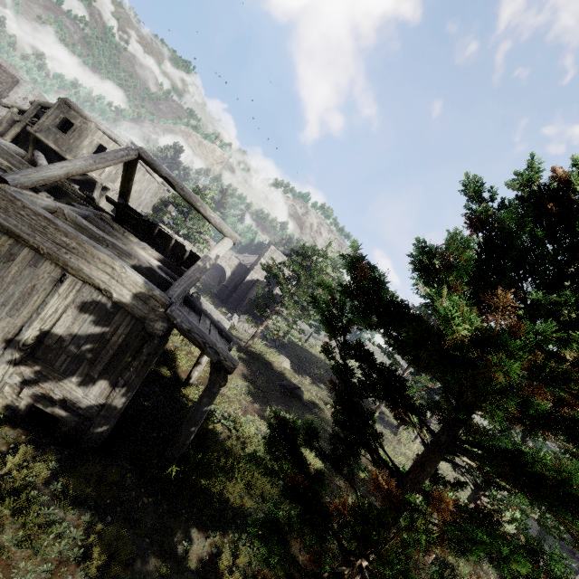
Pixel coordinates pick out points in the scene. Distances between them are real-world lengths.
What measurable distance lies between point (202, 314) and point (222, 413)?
4.79 metres

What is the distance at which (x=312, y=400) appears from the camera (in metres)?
19.6

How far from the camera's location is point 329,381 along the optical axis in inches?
239

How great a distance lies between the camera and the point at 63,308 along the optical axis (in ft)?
22.4

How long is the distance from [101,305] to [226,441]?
256 inches

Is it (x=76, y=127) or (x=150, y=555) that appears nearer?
(x=150, y=555)

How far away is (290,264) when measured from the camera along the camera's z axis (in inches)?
746

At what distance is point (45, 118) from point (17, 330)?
768 inches

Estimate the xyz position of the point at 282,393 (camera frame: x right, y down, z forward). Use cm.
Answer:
(-42, 641, 1775)

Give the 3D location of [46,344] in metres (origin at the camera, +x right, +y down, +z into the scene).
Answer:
(-5.65, 1.27, 6.73)

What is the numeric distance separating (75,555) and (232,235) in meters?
9.77

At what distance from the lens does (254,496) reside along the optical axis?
28.6 feet

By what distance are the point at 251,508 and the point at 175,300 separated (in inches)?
248

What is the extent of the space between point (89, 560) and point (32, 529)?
110 cm

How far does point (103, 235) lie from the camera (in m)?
8.97

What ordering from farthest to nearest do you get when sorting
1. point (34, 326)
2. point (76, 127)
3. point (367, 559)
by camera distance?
point (76, 127)
point (34, 326)
point (367, 559)

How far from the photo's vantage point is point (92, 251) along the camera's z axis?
690cm

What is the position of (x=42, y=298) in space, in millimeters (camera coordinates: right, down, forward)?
(-5732, 220, 6707)

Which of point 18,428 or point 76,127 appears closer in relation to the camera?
point 18,428

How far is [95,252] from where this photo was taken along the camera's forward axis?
6918 mm

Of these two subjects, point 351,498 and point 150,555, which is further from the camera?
point 150,555

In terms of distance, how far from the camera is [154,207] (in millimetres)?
25609

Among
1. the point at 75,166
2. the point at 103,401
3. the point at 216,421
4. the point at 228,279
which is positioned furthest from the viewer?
the point at 228,279
